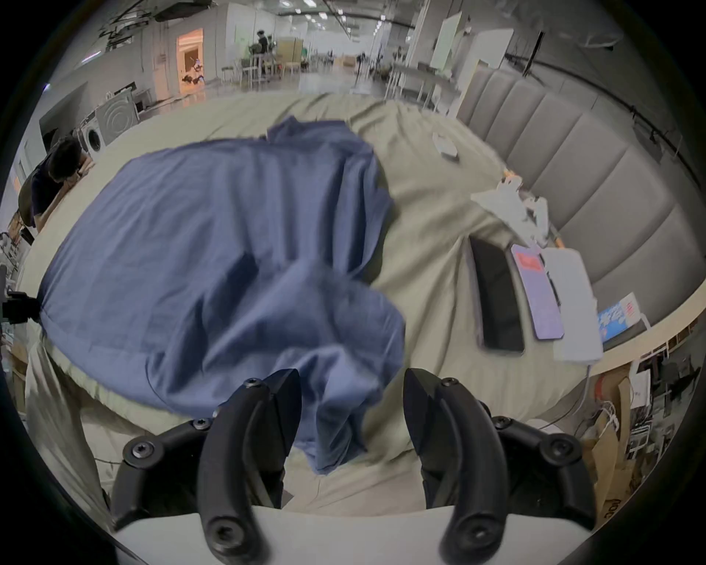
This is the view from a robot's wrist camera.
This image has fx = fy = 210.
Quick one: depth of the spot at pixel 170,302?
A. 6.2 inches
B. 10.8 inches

A.

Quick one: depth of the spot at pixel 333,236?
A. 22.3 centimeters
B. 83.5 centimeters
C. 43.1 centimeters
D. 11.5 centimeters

A.

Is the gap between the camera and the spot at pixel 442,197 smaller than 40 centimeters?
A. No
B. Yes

B.

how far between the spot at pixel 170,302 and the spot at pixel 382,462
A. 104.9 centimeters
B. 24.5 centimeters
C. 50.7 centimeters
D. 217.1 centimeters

B.

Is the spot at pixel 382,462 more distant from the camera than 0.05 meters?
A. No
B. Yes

B.

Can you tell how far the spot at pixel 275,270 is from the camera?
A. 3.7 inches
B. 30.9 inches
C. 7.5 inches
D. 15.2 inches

C.

